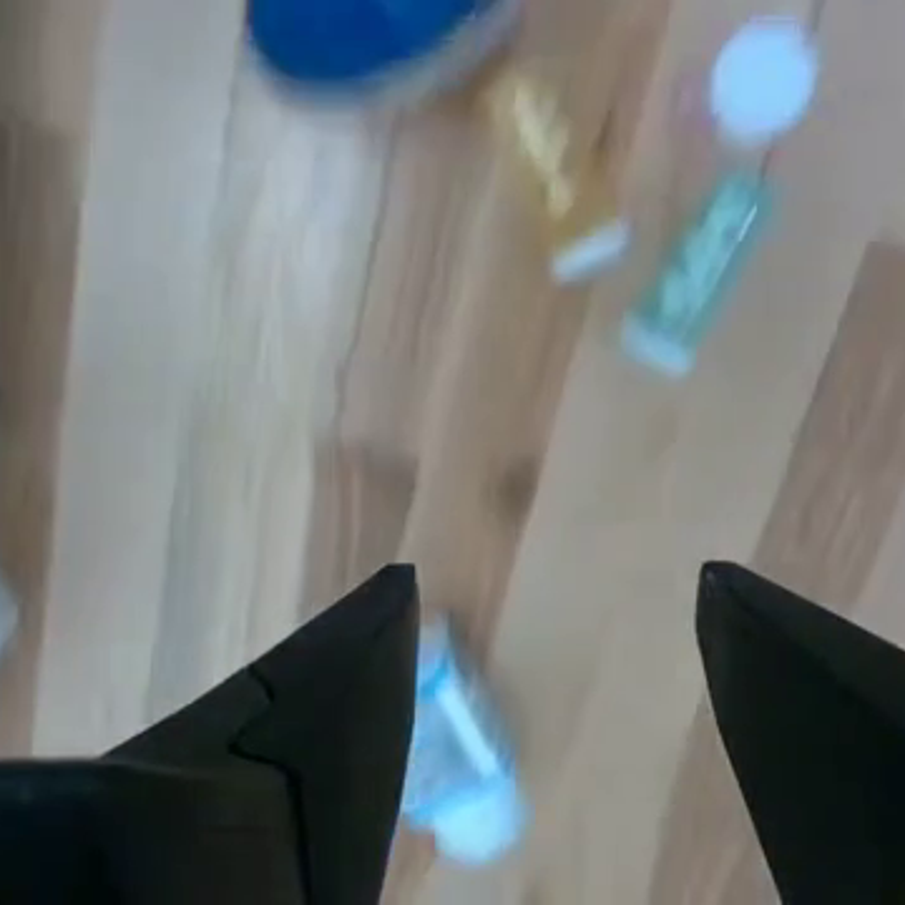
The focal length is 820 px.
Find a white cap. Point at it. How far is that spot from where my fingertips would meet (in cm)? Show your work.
Where the fingertips would meet: at (559, 603), depth ~ 11.0 cm
White cap: at (762, 76), depth ~ 20.6 cm
Forward = object depth - fingertip depth = 20.6 - 11.0 = 9.6 cm
Right of the fingertips ~ 6.1 cm
Down from the fingertips ~ -11.7 cm
Distance = sqrt(forward**2 + right**2 + down**2) = sqrt(9.6**2 + 6.1**2 + (-11.7)**2) = 16.3 cm
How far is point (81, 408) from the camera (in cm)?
29.7
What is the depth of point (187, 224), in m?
0.278
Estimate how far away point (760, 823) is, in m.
0.087
